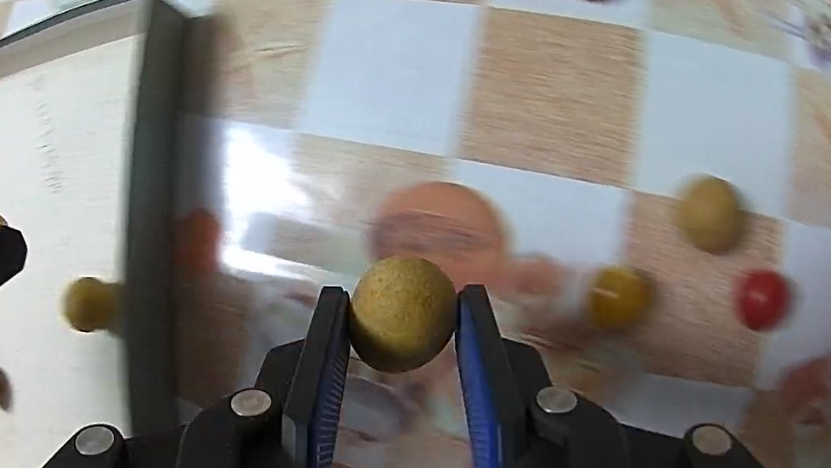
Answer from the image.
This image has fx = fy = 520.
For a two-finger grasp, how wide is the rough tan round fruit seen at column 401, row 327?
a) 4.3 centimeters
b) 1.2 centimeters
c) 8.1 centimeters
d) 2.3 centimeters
d
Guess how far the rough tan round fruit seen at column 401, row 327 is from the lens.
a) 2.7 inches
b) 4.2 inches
b
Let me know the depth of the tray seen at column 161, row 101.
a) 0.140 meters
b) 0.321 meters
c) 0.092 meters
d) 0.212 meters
d
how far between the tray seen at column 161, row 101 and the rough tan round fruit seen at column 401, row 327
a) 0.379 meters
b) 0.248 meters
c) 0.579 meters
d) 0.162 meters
d
